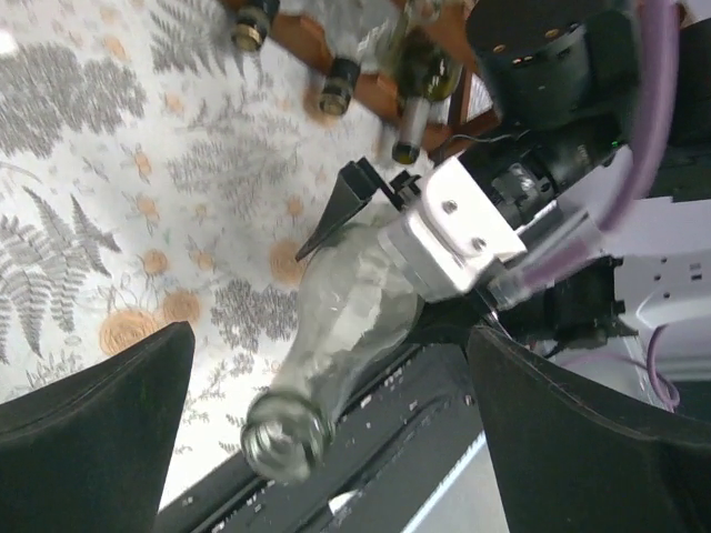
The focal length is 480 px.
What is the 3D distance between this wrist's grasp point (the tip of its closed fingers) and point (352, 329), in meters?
0.070

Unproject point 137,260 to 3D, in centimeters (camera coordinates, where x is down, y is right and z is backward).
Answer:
(-0.4, -16.0, -34.3)

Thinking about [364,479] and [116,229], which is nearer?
[116,229]

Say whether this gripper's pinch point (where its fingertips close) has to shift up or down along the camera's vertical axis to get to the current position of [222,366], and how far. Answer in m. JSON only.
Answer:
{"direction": "down", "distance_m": 0.058}

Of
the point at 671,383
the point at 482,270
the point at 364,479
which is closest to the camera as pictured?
the point at 482,270

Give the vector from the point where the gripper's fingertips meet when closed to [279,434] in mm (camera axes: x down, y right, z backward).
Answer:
(38, -19, -15)

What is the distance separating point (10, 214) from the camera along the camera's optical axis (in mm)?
301

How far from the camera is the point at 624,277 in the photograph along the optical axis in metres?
0.462

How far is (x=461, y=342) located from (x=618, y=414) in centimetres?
21.2

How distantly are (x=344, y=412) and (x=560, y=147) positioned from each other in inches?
11.05

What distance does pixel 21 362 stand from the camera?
0.287m

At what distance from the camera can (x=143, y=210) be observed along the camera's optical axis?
354 millimetres

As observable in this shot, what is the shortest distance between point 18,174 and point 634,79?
36.7cm

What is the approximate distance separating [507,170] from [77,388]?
230 mm

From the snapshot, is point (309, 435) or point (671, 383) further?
point (671, 383)

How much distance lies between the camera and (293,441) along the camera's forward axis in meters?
0.164

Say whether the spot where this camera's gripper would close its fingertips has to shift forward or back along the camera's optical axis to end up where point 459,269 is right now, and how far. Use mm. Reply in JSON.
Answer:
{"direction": "forward", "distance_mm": 48}

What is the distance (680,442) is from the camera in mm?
62

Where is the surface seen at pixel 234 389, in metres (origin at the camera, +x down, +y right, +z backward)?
(0.096, -0.094, -0.367)

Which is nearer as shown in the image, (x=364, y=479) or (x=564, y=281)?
(x=364, y=479)

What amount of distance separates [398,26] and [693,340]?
0.661 meters

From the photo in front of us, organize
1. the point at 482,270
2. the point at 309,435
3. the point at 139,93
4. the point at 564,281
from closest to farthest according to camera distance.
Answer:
the point at 309,435 → the point at 482,270 → the point at 139,93 → the point at 564,281

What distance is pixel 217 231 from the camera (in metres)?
0.387

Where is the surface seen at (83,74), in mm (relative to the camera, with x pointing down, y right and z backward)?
(-144, -204, -349)

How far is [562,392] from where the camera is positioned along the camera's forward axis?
0.300 feet

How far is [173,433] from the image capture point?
0.422ft
